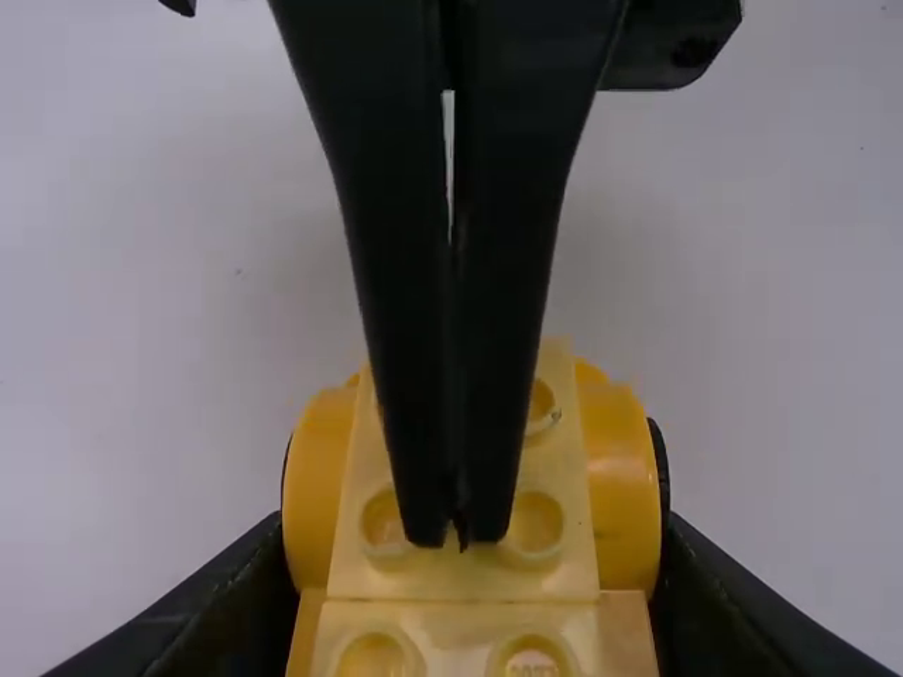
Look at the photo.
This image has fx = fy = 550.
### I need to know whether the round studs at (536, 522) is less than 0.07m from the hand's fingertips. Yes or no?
Yes

